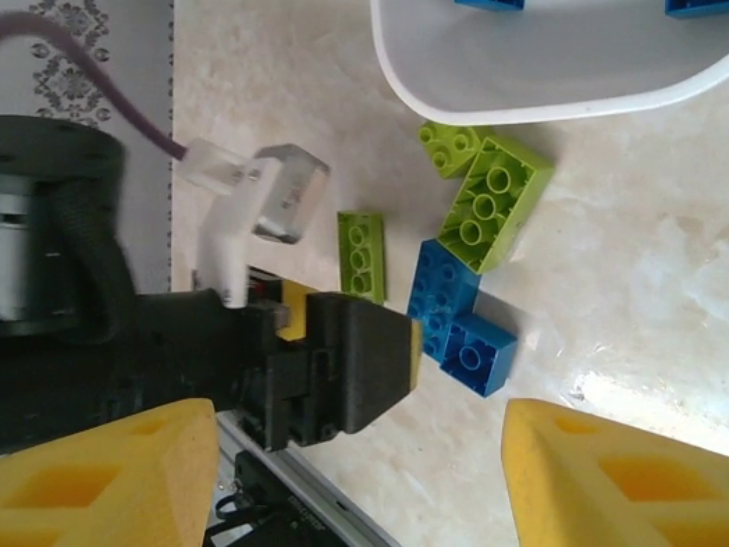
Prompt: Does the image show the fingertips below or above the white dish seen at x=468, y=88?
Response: below

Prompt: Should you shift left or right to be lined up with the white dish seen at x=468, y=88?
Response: right

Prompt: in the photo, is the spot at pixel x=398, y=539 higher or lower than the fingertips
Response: lower

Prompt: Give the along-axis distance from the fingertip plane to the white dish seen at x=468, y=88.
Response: ~20 cm

